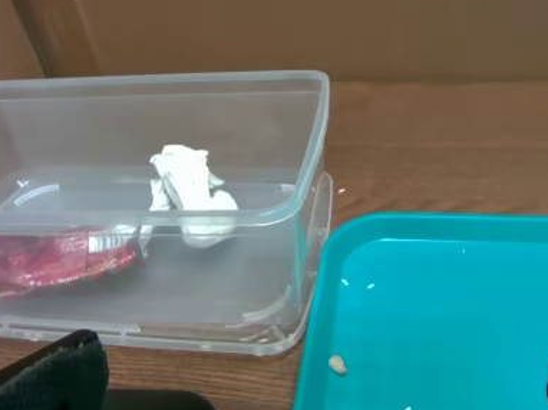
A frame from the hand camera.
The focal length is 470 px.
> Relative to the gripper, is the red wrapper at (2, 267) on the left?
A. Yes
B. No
A. Yes
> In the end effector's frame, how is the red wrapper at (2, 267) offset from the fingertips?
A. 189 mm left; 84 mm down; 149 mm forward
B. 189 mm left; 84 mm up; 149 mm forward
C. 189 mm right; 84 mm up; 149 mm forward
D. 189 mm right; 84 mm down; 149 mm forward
A. 189 mm left; 84 mm down; 149 mm forward
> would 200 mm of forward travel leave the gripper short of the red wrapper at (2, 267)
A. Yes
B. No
B. No
